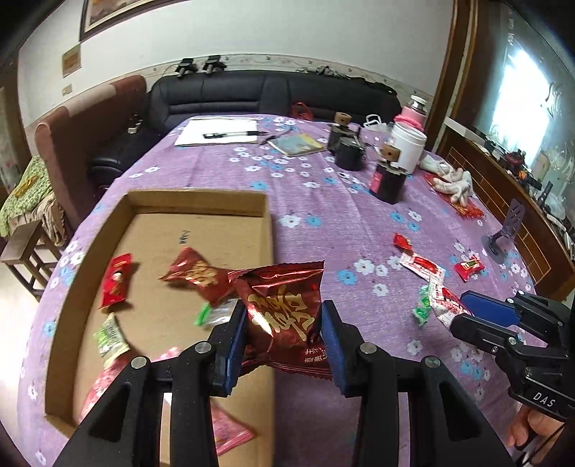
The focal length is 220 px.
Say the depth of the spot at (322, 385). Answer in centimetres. 16cm
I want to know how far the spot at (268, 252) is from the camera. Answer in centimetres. 21cm
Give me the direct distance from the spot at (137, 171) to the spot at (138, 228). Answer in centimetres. 16cm
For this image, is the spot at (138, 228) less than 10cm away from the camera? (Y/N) N
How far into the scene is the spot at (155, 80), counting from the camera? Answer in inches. 44in
